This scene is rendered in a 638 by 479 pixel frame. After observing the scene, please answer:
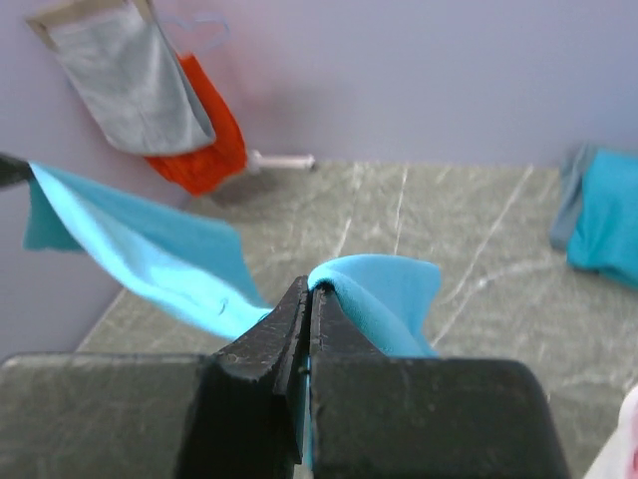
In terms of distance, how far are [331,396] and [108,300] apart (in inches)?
39.94

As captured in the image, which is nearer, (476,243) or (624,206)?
(624,206)

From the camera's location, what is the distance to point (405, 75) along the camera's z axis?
27.42 inches

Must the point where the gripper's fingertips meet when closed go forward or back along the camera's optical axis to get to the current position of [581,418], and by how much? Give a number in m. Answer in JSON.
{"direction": "forward", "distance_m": 0.315}

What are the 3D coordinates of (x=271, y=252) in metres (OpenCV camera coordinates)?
(-0.115, 0.031, 0.808)

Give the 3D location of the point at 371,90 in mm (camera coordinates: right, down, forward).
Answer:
(84, -282, 749)

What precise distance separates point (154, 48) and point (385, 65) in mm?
392

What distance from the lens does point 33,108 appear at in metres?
0.722

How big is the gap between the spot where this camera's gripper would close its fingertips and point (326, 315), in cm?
4.8

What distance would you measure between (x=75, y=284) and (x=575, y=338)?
929 millimetres

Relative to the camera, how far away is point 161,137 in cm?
75.6

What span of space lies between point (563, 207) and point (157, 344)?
76.2 centimetres

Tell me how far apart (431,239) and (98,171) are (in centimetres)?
71.3

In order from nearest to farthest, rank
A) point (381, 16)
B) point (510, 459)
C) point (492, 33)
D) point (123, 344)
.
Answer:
point (510, 459), point (492, 33), point (381, 16), point (123, 344)

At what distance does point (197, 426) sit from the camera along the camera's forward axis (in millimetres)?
33

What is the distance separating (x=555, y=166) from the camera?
2.332ft

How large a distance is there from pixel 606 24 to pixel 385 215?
1.430ft

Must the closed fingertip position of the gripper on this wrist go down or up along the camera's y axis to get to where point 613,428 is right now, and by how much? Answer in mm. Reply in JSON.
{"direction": "down", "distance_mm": 202}

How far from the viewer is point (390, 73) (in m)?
0.707

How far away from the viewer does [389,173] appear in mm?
844

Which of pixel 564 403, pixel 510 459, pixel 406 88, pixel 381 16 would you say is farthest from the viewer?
pixel 406 88

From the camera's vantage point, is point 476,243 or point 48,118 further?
point 48,118

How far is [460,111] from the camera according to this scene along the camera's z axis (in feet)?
2.325

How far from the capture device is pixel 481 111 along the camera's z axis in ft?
2.268

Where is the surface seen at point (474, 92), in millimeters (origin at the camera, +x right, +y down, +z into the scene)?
(252, -250, 671)

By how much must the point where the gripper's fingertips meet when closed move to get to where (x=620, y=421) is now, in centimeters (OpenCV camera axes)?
(29.2, 16.1, 23.0)

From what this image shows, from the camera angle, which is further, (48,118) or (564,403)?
(48,118)
